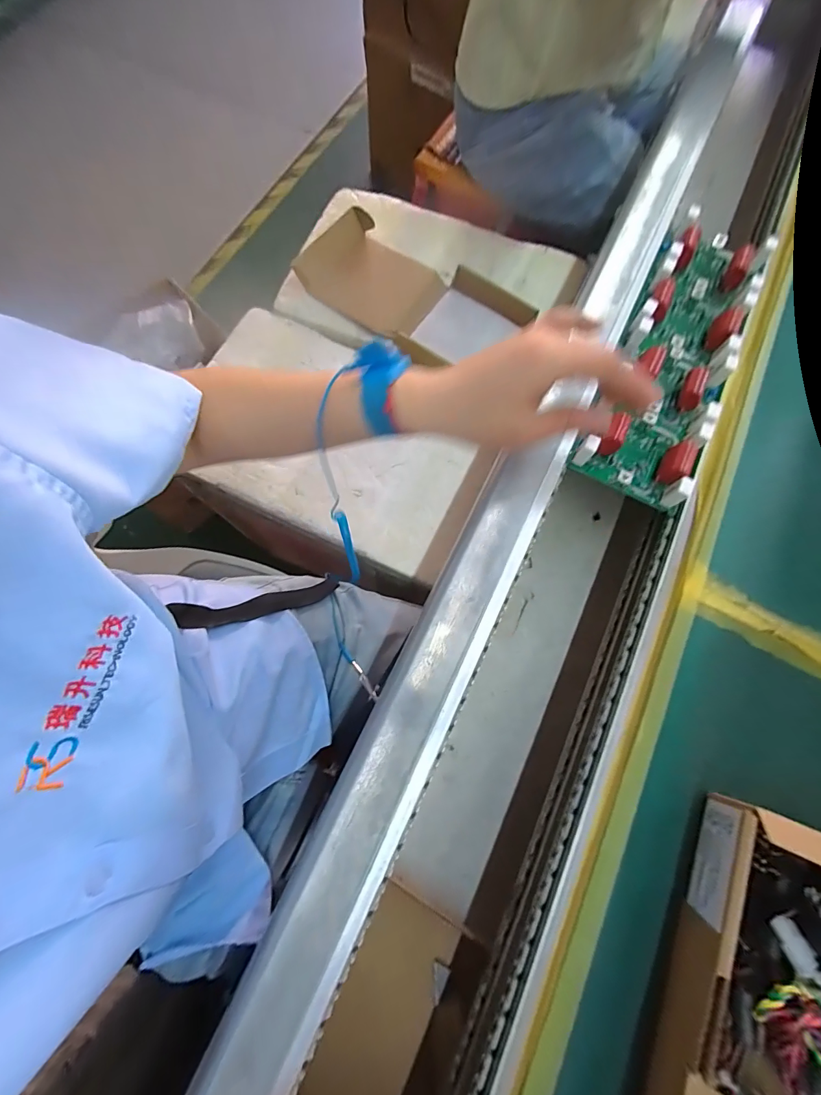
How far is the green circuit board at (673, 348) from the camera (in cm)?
35.3
